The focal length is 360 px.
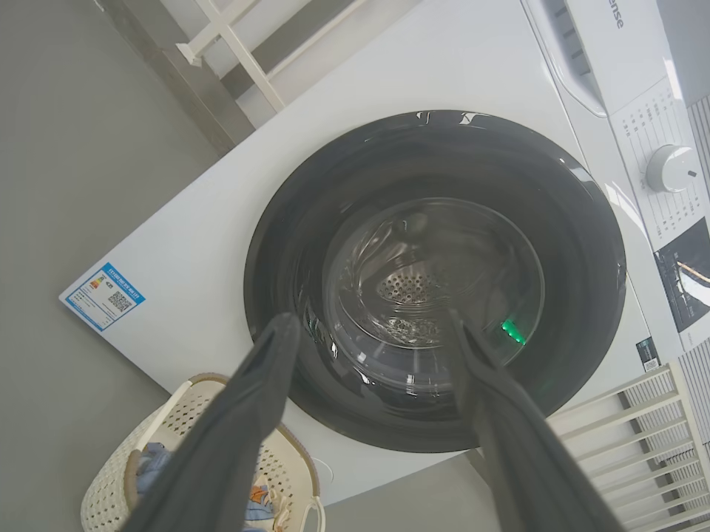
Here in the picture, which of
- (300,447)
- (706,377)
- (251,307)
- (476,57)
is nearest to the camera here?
(476,57)

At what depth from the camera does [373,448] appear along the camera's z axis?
0.597 metres

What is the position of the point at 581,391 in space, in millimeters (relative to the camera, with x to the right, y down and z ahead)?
(342, 190, 533)

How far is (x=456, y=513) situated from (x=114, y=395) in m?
1.175

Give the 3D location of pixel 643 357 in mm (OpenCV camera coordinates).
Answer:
(424, 137, 511)

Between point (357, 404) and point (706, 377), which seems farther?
point (706, 377)

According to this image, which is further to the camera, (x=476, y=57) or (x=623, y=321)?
(x=623, y=321)

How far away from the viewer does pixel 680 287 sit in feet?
1.527

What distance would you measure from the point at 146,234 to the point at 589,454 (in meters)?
1.794

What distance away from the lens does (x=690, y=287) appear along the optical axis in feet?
1.529

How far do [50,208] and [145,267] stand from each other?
0.269 metres

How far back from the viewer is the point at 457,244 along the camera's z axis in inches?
18.77

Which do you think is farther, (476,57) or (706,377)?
(706,377)

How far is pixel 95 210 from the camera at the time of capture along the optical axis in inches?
26.31

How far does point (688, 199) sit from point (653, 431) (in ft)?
4.504

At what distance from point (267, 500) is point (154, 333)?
29.9cm

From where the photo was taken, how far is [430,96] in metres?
0.378

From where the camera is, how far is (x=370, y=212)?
1.394ft

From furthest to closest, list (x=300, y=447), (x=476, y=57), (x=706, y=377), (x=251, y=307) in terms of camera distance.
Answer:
1. (x=706, y=377)
2. (x=300, y=447)
3. (x=251, y=307)
4. (x=476, y=57)

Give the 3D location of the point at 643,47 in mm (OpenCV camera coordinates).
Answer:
(305, -232, 355)

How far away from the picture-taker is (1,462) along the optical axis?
0.395 m

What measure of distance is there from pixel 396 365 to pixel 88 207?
59.2 cm

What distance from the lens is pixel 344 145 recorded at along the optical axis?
0.379 m
